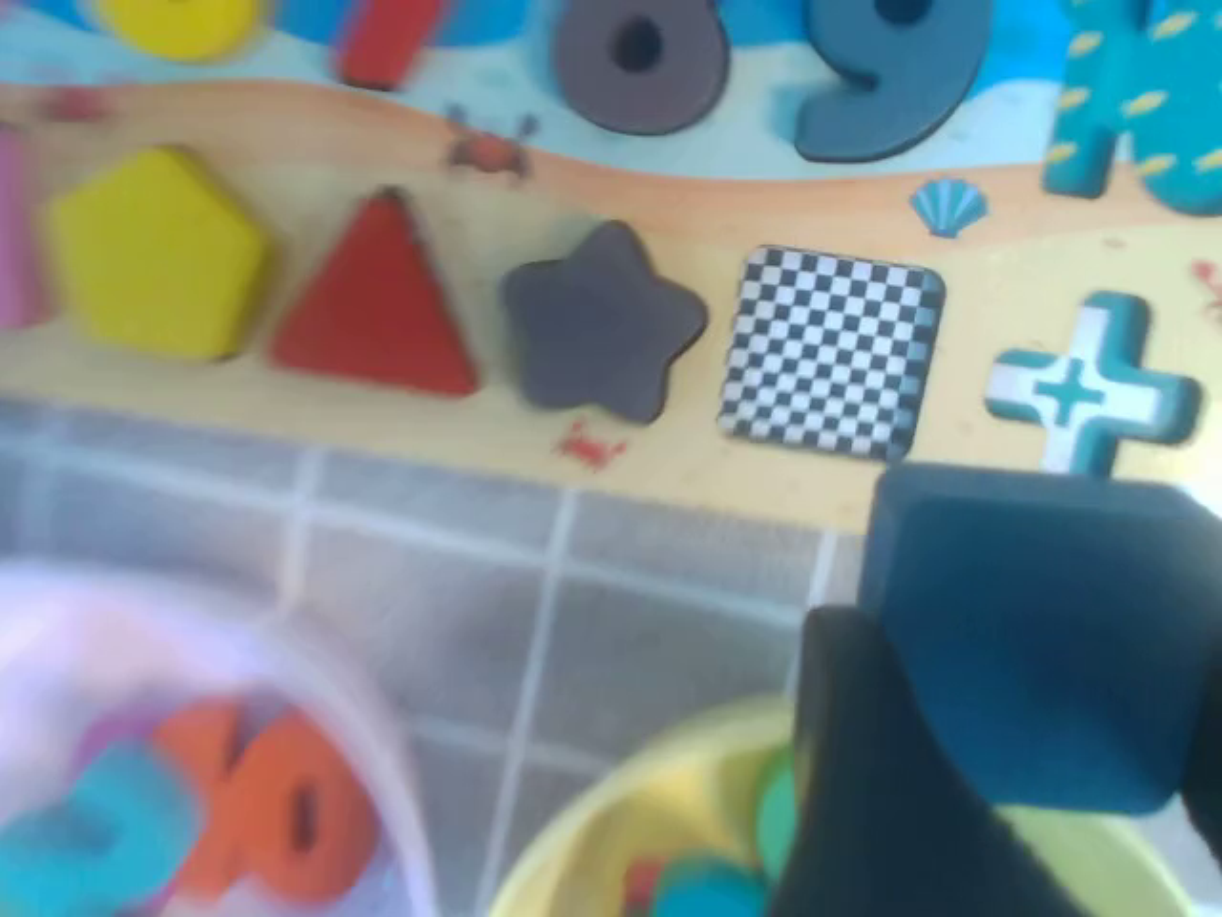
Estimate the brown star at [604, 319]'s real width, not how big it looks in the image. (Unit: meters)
0.034m.
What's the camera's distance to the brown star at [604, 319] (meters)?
0.200m.
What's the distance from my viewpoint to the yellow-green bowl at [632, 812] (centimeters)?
22.1cm.
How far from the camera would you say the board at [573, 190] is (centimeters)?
20.1cm.
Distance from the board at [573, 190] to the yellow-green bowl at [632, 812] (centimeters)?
11.7cm.
